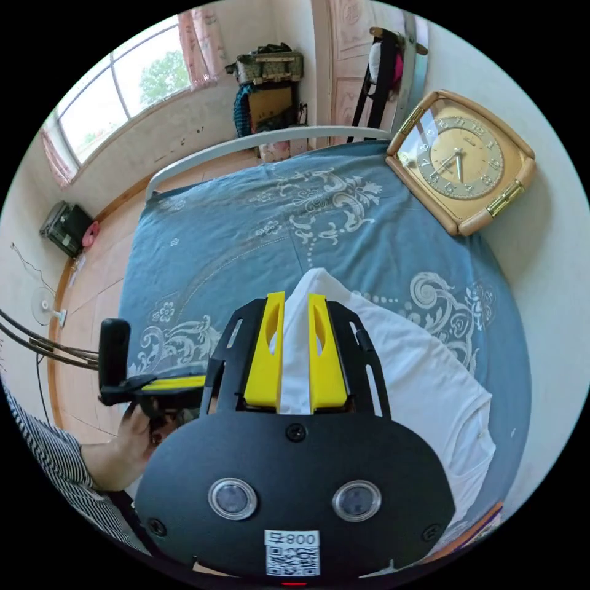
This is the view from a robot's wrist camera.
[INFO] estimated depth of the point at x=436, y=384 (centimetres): 23.5
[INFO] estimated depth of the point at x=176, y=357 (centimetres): 28.8
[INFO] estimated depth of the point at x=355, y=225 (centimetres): 38.9
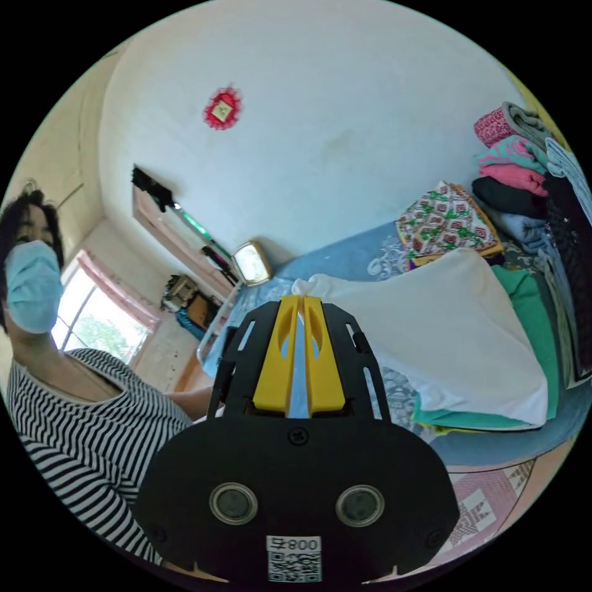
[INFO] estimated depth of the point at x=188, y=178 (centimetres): 115.1
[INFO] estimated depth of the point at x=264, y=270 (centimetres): 154.2
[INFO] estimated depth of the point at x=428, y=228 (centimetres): 49.9
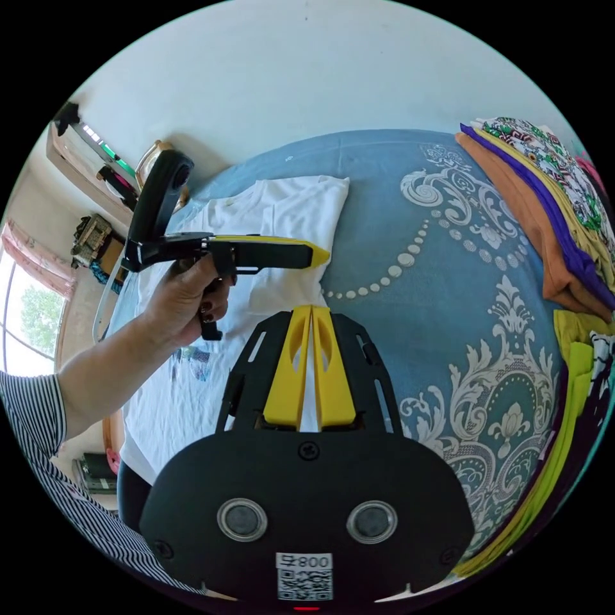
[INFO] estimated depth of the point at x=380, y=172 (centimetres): 28.2
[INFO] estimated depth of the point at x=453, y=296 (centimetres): 17.2
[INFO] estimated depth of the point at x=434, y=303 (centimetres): 18.0
